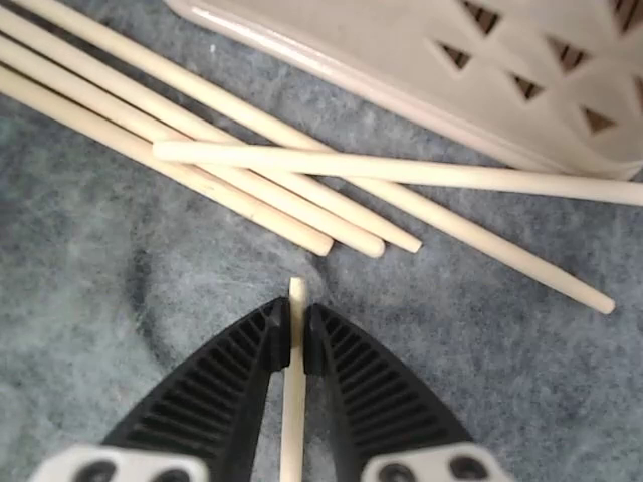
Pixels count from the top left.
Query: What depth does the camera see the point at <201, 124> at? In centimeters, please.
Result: 12.0 cm
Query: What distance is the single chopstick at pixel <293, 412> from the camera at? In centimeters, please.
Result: 12.0 cm
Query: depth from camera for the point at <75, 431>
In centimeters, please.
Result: 12.2 cm
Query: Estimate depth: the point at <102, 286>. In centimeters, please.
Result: 12.3 cm
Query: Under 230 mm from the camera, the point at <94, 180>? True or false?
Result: true
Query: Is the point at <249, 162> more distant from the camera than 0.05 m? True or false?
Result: true
